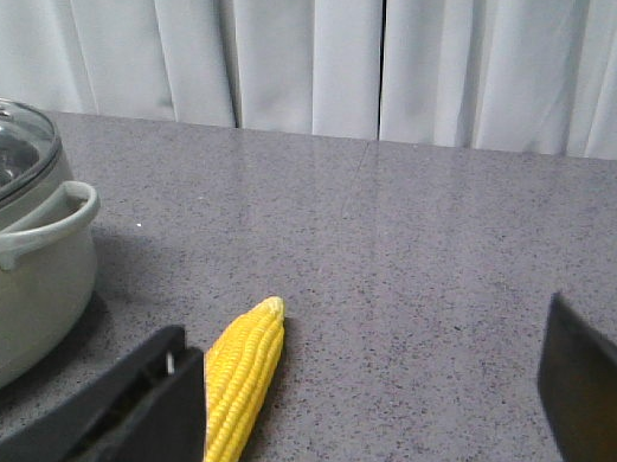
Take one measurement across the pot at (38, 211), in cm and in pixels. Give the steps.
Physical size ≈ 18.5 cm
Opposite edges: (40, 113), (40, 358)
Apparent size = 358 - 113 = 245 px
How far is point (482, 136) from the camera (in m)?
0.76
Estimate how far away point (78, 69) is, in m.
0.80
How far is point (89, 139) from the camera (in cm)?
75.8
